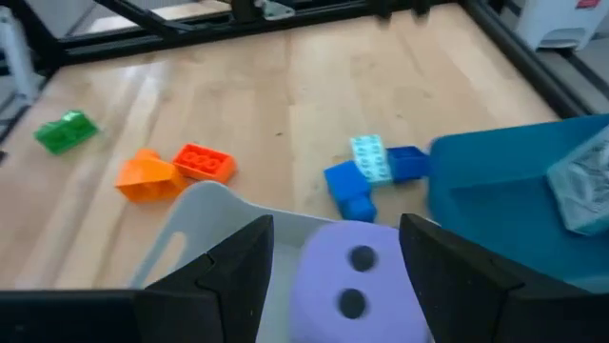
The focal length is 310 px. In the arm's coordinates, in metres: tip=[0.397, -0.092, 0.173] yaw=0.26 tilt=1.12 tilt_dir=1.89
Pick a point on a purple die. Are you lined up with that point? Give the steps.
Purple die: pixel (354, 305)
Spot straight below the gripper: (343, 309)
Offset right in the picture ~ 0.007 m
Offset up in the picture ~ 0.001 m
Picture right, in the arm's axes = (cos(yaw), sin(yaw)) = (cos(0.26), sin(0.26)) = (0.966, 0.257)
Picture up, in the arm's axes = (-sin(yaw), cos(yaw)) = (-0.257, 0.966)
Move = offset right * picture right + offset up * picture up = 0.007 * (0.966, 0.257) + 0.001 * (-0.257, 0.966) = (0.007, 0.003) m
Target = tip + move = (0.397, -0.092) + (0.007, 0.003) = (0.404, -0.089) m
Distance to move = sqrt(0.007**2 + 0.003**2) = 0.008 m
Lined up (within 0.02 m)? 0.008 < 0.02, so yes
